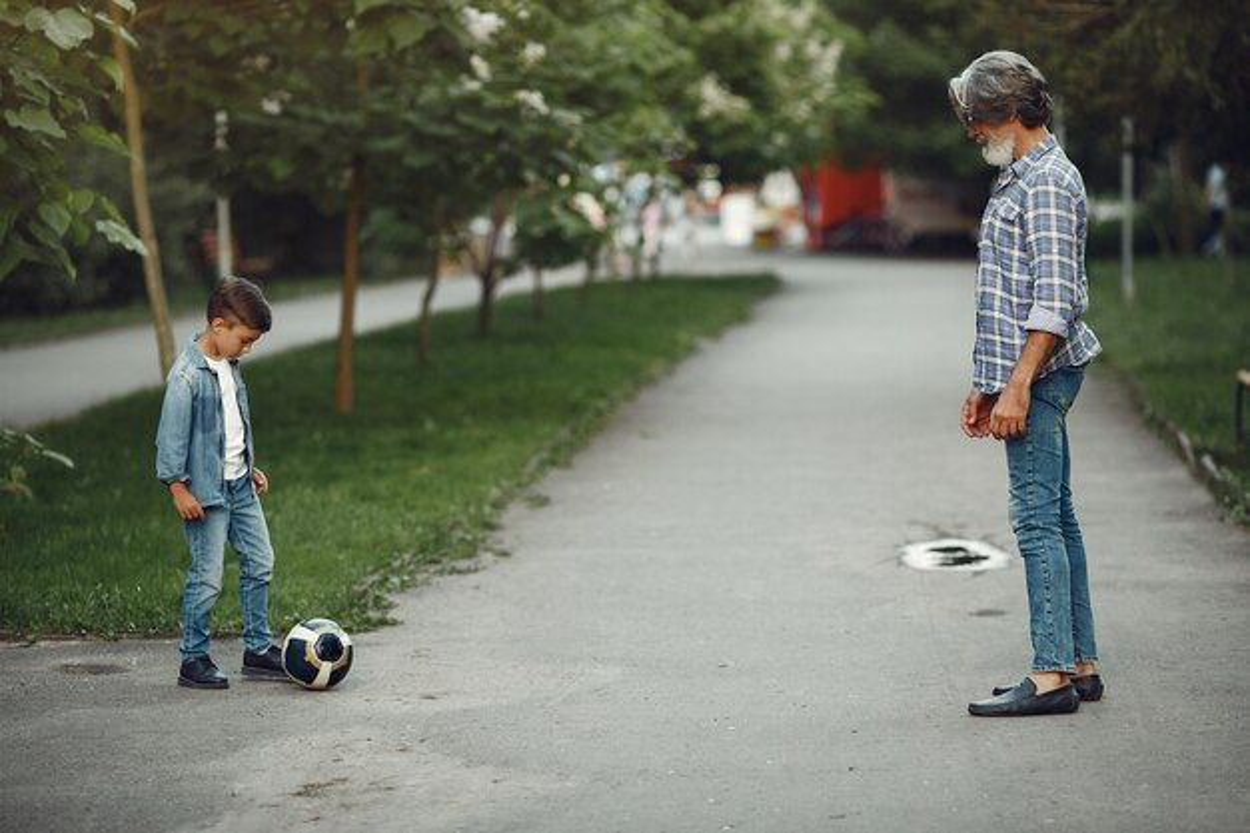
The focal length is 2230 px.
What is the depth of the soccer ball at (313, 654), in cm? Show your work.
Edges: (280, 654), (354, 654)
Physical size ≈ 25.3 cm
Apparent size = 354 - 280 = 74 px
Distance from the camera = focal length · physical size / apparent size = 2230 · 25.3 / 74 = 762.4 cm
